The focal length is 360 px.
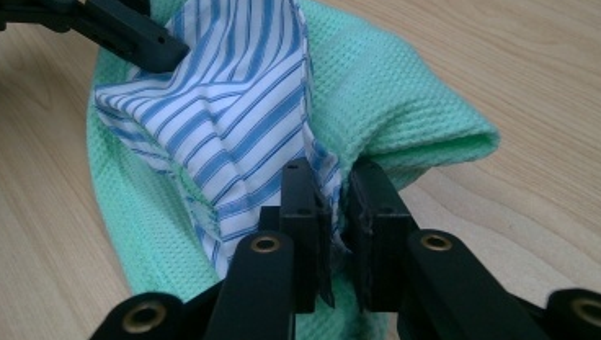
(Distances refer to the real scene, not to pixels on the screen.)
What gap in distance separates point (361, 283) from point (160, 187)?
11.9 centimetres

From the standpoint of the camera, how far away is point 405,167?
0.349 ft

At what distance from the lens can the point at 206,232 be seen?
0.146m

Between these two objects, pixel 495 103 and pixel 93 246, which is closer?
pixel 93 246

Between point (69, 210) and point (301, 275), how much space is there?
0.493ft

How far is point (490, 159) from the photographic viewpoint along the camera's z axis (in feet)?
0.554

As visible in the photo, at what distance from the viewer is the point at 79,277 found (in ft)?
0.512

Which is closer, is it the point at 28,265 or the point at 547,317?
the point at 547,317

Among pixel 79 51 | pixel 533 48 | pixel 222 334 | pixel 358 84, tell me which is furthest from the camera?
pixel 79 51

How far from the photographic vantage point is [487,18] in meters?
0.216

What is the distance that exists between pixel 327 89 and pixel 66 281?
0.141 metres

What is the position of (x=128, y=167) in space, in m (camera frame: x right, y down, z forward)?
(-0.086, -0.001, 0.176)

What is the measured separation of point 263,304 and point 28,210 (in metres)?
0.177

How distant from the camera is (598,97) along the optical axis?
18.1cm

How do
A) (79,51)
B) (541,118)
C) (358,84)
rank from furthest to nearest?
(79,51)
(541,118)
(358,84)

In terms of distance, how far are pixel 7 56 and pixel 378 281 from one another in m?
0.287

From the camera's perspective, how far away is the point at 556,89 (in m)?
0.186

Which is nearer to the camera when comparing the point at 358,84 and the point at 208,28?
the point at 358,84

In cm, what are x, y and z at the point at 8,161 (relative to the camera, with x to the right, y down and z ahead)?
(-16.0, -0.5, 19.1)

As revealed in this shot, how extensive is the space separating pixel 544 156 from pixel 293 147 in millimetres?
130

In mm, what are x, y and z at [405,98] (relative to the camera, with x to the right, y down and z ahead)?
(28, -19, 93)

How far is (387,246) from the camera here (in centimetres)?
7.4

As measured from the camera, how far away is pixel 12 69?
22.9cm
